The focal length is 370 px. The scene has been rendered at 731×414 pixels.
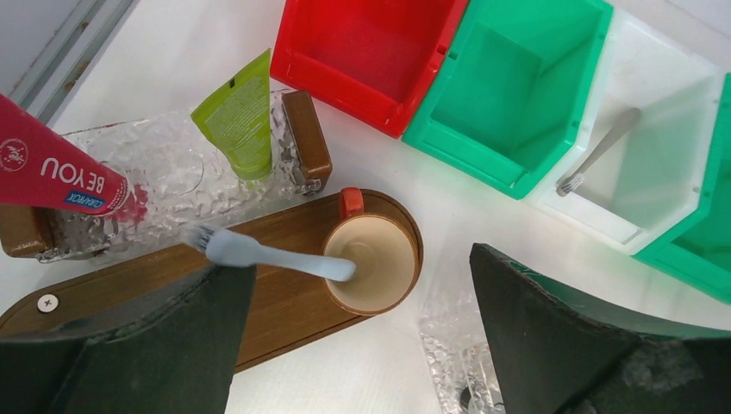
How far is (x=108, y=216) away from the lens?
224 mm

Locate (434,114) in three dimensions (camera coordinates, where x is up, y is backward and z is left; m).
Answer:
(0.089, -0.350, -0.064)

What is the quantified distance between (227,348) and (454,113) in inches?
11.91

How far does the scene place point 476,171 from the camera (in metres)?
0.315

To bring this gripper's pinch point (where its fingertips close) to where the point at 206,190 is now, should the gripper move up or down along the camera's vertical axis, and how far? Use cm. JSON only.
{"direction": "up", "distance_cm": 3.0}

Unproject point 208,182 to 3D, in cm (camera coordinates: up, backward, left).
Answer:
(1.7, -24.1, 10.4)

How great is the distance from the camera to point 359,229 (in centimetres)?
24.0

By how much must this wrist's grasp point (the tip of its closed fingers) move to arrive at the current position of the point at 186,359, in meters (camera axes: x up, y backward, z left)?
(-0.020, 0.057, 0.044)

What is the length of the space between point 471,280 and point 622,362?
0.280 metres

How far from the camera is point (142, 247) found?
0.874 feet

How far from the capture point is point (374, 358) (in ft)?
1.003

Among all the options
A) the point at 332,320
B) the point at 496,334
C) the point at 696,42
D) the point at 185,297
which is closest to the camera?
the point at 185,297

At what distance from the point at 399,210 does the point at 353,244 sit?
3.16 inches

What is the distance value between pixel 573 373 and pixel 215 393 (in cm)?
9.6

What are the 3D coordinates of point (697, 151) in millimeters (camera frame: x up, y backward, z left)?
(49, -314, -282)

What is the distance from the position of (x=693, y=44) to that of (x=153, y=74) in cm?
59.0

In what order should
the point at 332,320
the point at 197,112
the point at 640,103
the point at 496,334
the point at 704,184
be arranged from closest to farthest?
1. the point at 496,334
2. the point at 197,112
3. the point at 332,320
4. the point at 704,184
5. the point at 640,103

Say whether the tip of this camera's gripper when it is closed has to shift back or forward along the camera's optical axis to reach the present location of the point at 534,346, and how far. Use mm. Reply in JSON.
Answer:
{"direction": "back", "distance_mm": 54}

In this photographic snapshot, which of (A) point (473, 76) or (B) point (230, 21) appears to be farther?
(A) point (473, 76)

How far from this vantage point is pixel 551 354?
0.281 ft

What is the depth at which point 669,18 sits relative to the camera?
438 mm

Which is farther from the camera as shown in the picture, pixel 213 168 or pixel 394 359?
pixel 394 359

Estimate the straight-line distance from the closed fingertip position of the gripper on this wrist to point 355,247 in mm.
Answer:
89

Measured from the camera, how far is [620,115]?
394 mm

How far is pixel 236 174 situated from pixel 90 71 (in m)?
0.179

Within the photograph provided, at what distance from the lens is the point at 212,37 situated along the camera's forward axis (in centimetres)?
32.4

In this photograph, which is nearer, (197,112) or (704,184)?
(197,112)
